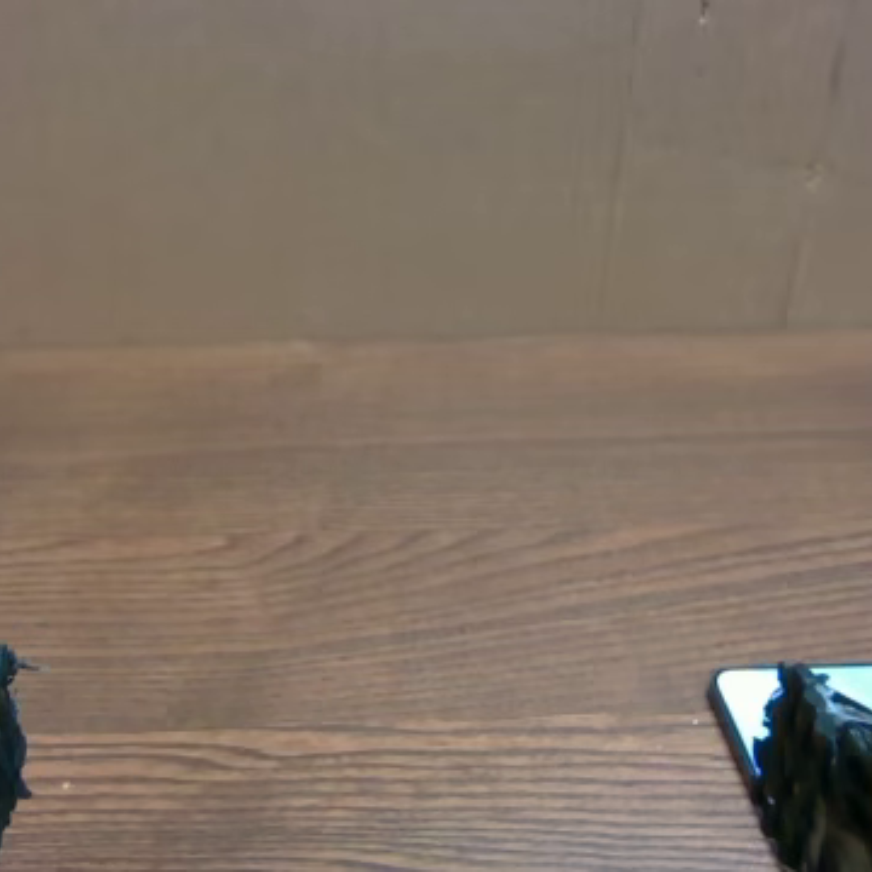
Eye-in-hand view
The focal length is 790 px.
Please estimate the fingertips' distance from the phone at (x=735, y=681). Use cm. 25.9 cm
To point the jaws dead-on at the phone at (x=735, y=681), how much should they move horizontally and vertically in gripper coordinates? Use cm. 13.2 cm right, 15.0 cm down
